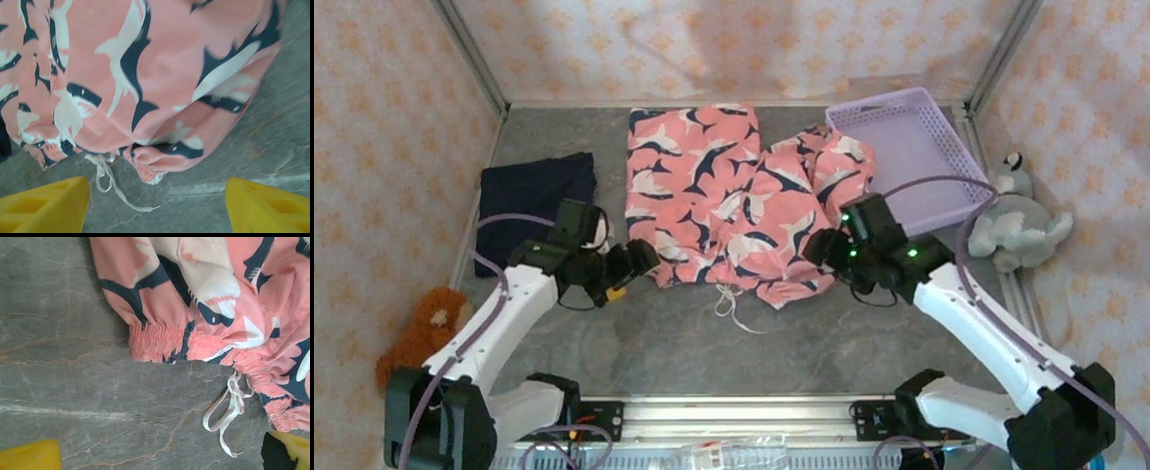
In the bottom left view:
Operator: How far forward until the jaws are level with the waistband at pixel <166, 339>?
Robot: 84 mm
